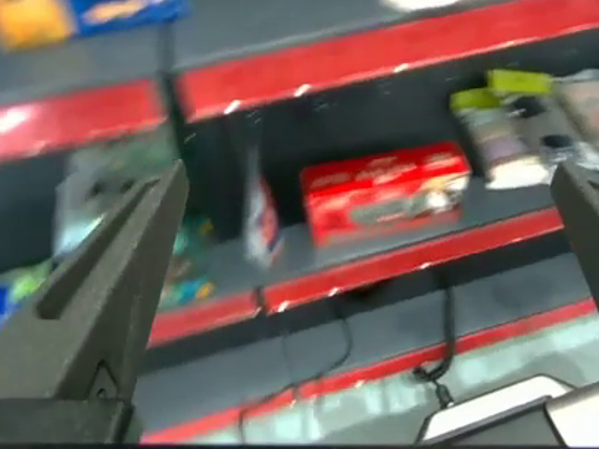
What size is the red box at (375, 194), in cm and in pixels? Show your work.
Physical size ≈ 24.0 cm
Opposite edges: (306, 207), (467, 178)
Size in pixels = √((467 - 306)² + (207 - 178)²) = 164 px
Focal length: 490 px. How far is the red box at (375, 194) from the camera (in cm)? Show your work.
Distance from the camera = focal length × physical size / size in pixels = 490 × 24.0 / 164 = 71.7 cm
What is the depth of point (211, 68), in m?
0.414
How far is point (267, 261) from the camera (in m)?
0.729
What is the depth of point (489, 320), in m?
1.105
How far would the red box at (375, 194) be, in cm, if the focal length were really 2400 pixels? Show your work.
Distance from the camera = focal length × physical size / size in pixels = 2400 × 24.0 / 164 = 351.2 cm
